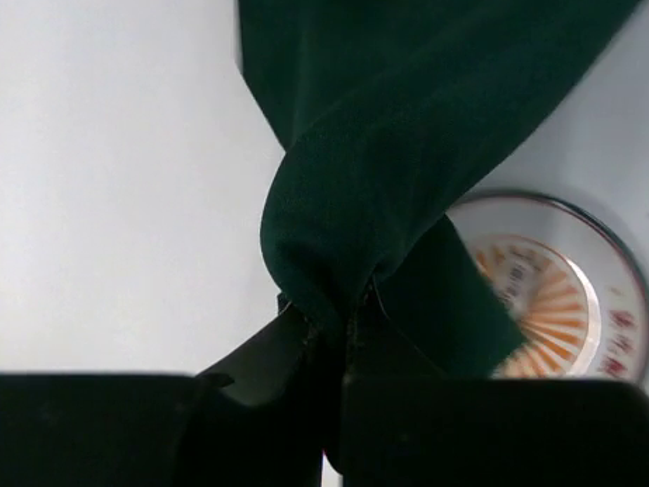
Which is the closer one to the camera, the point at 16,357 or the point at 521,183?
the point at 521,183

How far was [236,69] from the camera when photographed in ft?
1.563

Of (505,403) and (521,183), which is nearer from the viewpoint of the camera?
(505,403)

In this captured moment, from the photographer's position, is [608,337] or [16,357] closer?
[608,337]

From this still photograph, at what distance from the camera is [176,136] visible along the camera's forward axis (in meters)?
0.507

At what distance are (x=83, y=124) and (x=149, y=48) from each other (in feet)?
0.339

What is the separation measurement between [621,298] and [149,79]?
1.443ft

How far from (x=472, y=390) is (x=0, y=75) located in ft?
2.176

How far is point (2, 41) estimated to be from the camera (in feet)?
1.863

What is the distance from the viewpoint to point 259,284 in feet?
1.630

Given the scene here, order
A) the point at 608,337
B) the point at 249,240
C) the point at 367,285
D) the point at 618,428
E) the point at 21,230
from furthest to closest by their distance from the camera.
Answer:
the point at 21,230 → the point at 249,240 → the point at 608,337 → the point at 367,285 → the point at 618,428

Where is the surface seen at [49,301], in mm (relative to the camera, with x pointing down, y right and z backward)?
(58, -281, -588)

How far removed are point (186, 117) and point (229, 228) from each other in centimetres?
10.8

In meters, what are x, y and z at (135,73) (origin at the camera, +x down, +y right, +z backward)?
(-0.158, -0.174, -0.515)

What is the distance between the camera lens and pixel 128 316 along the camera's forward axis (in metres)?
0.553

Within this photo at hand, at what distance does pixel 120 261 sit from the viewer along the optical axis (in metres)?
0.548

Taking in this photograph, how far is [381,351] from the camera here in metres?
0.089

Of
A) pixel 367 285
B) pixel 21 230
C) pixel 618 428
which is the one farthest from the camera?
pixel 21 230

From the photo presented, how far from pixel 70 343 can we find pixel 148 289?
0.116 metres

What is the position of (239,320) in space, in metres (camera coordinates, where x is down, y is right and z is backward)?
(0.069, -0.076, -0.509)

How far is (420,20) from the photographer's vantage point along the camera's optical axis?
39.3cm

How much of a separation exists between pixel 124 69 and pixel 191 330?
25.2 centimetres

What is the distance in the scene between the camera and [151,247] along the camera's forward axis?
1.749 feet
